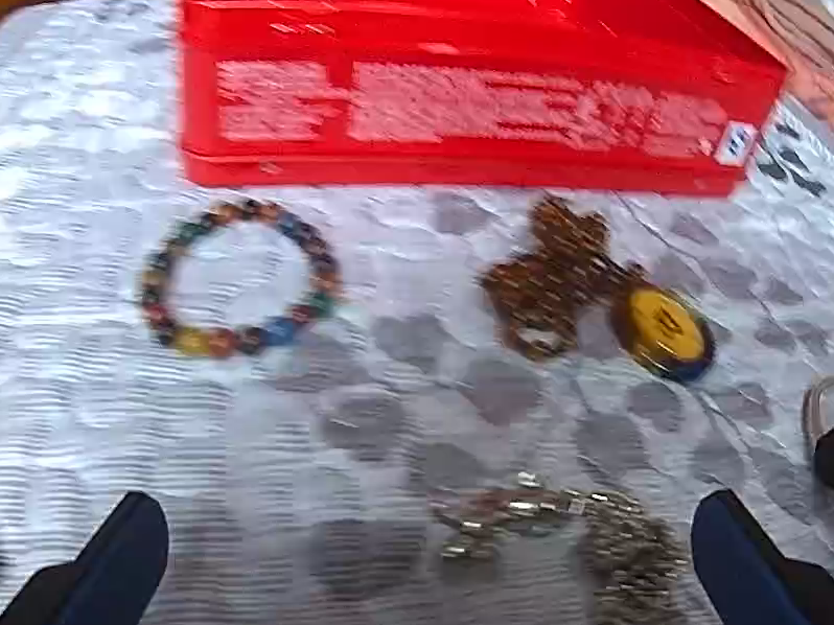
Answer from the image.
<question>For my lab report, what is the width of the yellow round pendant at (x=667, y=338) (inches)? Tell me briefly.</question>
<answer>The yellow round pendant at (x=667, y=338) has a width of 1.4 inches.</answer>
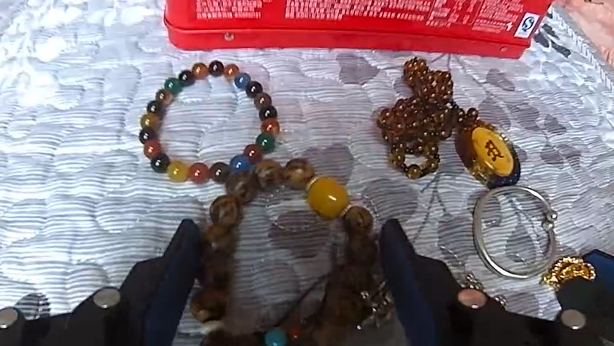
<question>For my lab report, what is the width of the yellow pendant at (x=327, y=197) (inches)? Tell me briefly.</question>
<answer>The yellow pendant at (x=327, y=197) has a width of 0.6 inches.</answer>
